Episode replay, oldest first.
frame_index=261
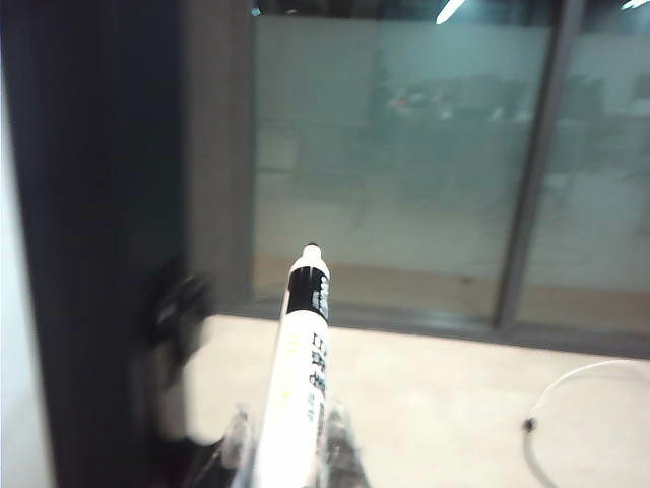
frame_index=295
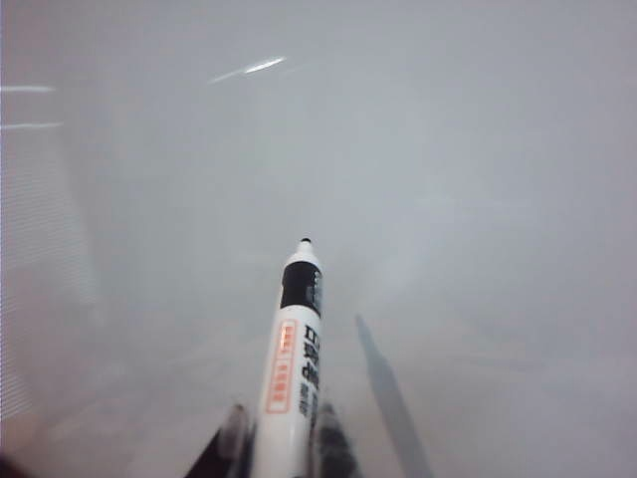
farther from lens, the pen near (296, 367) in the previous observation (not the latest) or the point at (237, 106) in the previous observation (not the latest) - the point at (237, 106) in the previous observation (not the latest)
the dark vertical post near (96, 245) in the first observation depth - 0.10 m
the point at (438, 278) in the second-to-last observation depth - 1.85 m
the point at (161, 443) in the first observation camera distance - 0.14 m
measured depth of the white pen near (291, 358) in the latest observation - 0.11 m
